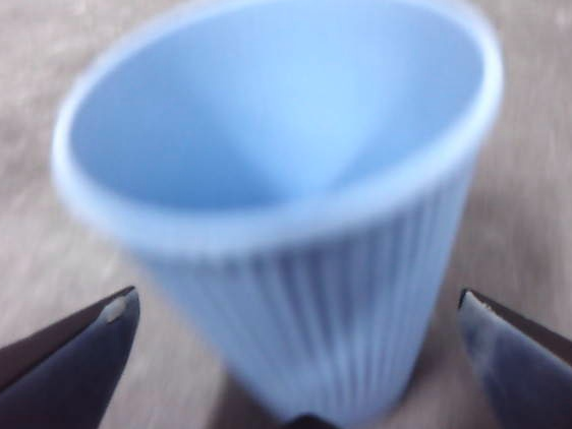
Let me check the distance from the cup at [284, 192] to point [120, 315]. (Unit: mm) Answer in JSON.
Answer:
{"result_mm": 60}
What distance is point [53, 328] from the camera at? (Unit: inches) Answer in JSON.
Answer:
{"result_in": 4.0}
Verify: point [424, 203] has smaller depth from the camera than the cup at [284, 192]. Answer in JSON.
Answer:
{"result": true}
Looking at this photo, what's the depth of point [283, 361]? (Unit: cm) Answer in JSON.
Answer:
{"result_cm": 9.6}
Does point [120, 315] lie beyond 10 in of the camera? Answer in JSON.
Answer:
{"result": false}
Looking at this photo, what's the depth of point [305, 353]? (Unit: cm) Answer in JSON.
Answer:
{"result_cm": 9.2}
